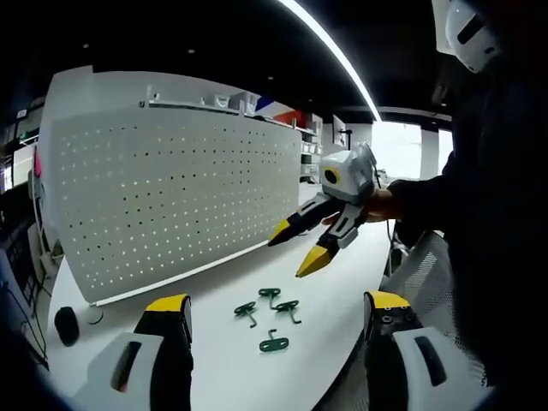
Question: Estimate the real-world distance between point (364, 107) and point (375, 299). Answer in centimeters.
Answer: ~584.4 cm

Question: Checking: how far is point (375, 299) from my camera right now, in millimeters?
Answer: ~90 mm

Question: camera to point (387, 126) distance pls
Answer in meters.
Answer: ~4.464 m

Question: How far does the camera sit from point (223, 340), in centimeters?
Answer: ~22.3 cm

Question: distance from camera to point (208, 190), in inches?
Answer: ~15.1 in

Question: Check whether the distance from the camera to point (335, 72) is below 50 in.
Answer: Nope

